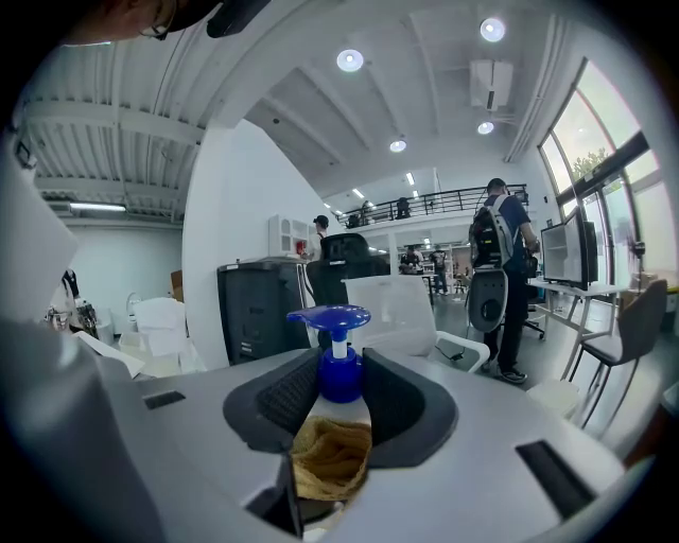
| closer to camera (the spot at pixel [447, 152] vs the spot at pixel [299, 344]) | the spot at pixel [299, 344] |
| the dispenser distance to camera | 0.09 m |
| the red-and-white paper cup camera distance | not in frame |
| viewer distance to the spot at pixel [236, 364] | 1.04 m |
